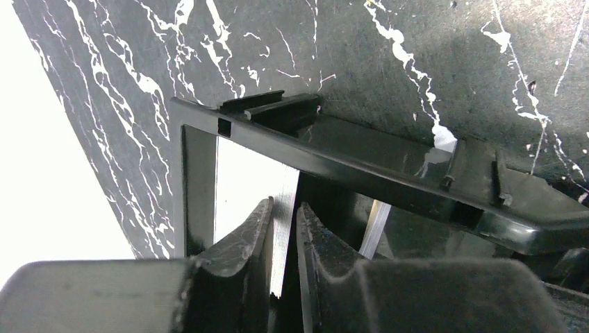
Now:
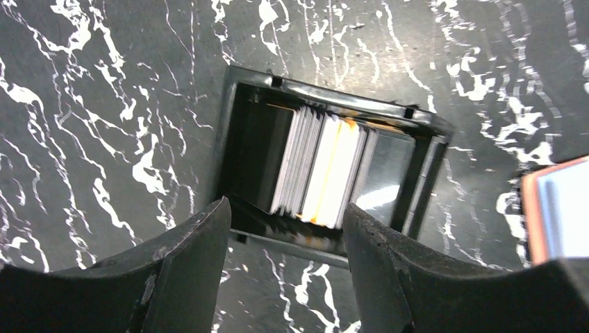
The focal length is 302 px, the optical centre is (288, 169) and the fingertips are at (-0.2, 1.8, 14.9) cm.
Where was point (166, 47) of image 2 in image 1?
[278, 4]
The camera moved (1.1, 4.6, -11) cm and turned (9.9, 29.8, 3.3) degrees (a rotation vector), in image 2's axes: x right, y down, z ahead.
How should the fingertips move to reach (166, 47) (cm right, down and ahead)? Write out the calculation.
In image 1: (278, 4)
Lens distortion: small
Corrected for the turn = (278, 4) rotated by (-9.9, -29.8, -3.3) degrees = (100, 51)
Parallax in x = 100 - 166 = -66 px
Pixels from centre = 100 - 288 = -188 px
Depth = (focal length * move right - pixels from centre * move ahead) / parallax = (302 * 1.1 - (-188) * (-11)) / (-66) = (332.2 - 2068) / (-66) = -1735.8 / (-66) = 26.3 cm
Right of the camera: about -10.9 cm
Down from the camera: about -10.8 cm
From the fingertips = (right, down, depth) - fingertips = (-10.9, -10.8, 26.3) - (-0.2, 1.8, 14.9) = (-10.7, -12.6, 11.4) cm
Between the fingers? no
